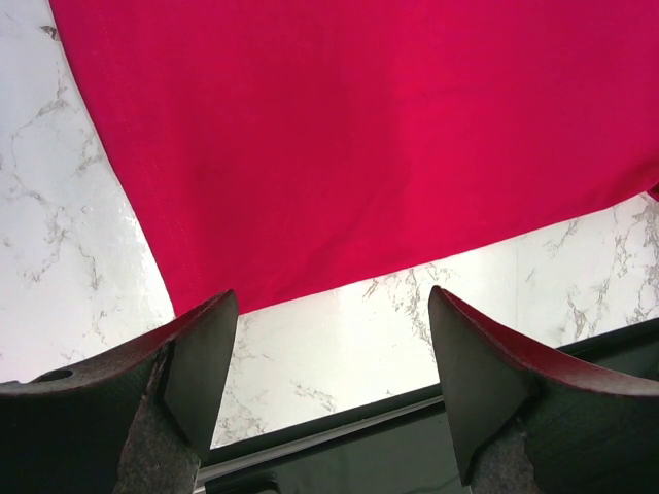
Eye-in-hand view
Which has the larger distance to the camera, the surface at (411, 426) or the surface at (643, 313)?
A. the surface at (643, 313) B. the surface at (411, 426)

A.

Which has the larger distance to the camera, the surface at (492, 170) or the surface at (349, 118)?
A. the surface at (349, 118) B. the surface at (492, 170)

B.

Which has the larger distance to the camera, the surface at (366, 178) or the surface at (553, 185)?
A. the surface at (553, 185) B. the surface at (366, 178)

A.

Checking: how far is the surface at (349, 448) from my camera right now?
A. 0.585 metres B. 0.187 metres C. 0.106 metres D. 0.331 metres

D.

Estimate the true distance between the surface at (366, 178) and the surface at (411, 426).
A. 0.118 metres B. 0.215 metres C. 0.065 metres

B.

What's the distance between the surface at (349, 448) and the surface at (553, 185)?
A. 0.553 metres B. 0.389 metres C. 0.193 metres D. 0.274 metres

D.

